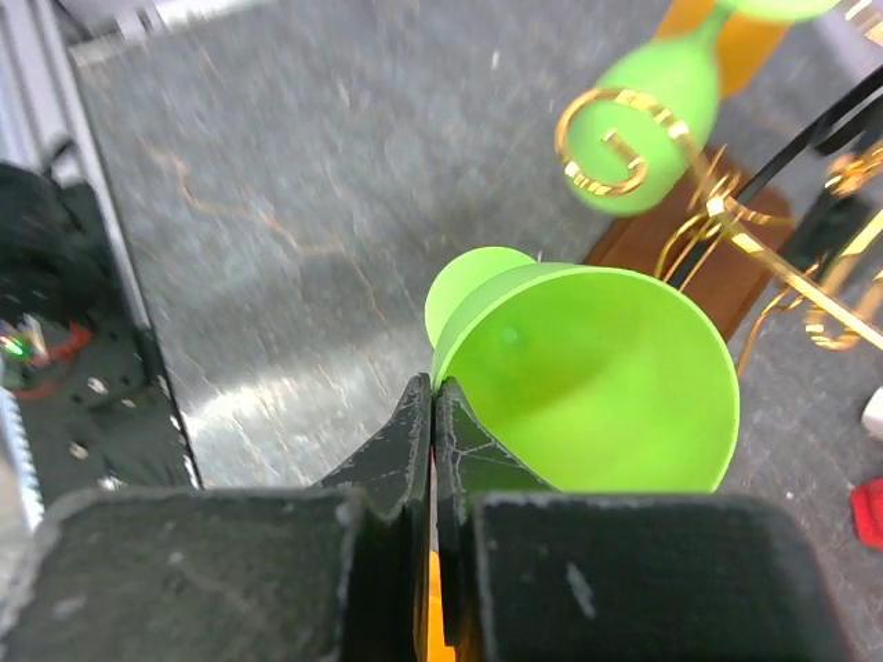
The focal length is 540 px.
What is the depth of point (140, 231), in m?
0.471
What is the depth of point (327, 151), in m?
0.493
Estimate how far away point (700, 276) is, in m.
0.462
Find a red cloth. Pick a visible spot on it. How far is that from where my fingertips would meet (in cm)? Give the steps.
Where the fingertips would meet: at (434, 393), depth ~ 14.9 cm
Red cloth: at (865, 497), depth ~ 43.1 cm
Ahead = object depth - fingertip depth = 43.1 - 14.9 = 28.2 cm
Right of the fingertips ~ 34.5 cm
Down from the fingertips ~ 11.6 cm
Straight-line distance = sqrt(ahead**2 + right**2 + down**2) = sqrt(28.2**2 + 34.5**2 + 11.6**2) = 46.0 cm
